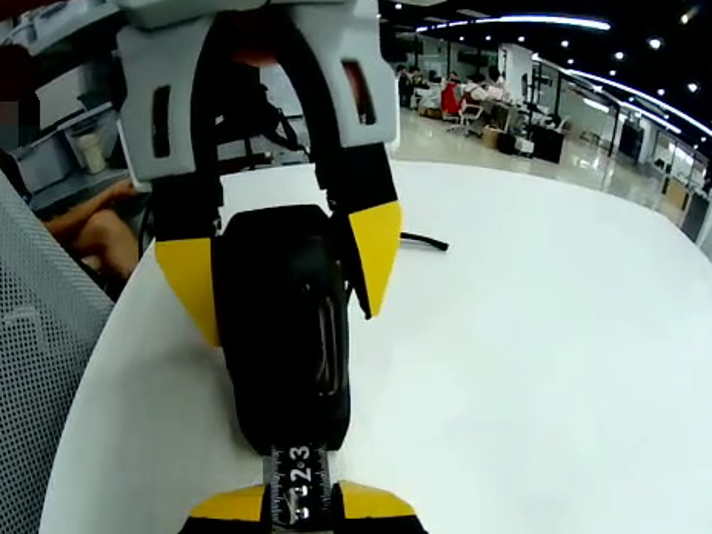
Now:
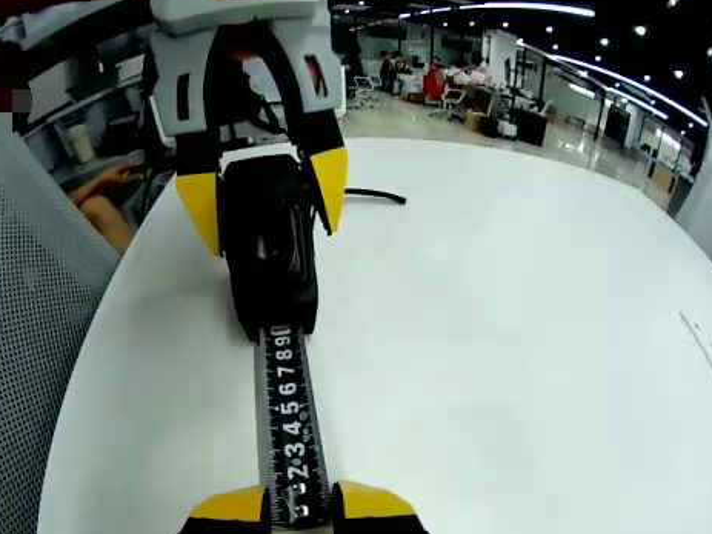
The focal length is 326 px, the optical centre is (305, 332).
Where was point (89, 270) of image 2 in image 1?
[76, 319]
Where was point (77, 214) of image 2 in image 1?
[61, 254]
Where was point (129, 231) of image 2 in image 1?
[137, 251]
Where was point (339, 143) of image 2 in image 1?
[389, 196]
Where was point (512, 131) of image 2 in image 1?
[529, 148]
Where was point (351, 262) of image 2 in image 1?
[384, 333]
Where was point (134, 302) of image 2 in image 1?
[123, 370]
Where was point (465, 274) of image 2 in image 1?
[515, 348]
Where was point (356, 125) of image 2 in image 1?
hidden
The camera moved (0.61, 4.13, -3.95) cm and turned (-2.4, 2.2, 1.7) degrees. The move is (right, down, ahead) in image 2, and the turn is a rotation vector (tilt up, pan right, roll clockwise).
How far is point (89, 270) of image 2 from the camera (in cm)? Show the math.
In image 1: (76, 319)
Lens distortion: too large to triangulate
Depth by eye: about 23.3 cm
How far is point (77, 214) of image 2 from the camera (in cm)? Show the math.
In image 1: (61, 254)
Lens distortion: too large to triangulate
Depth by eye: about 22.4 cm
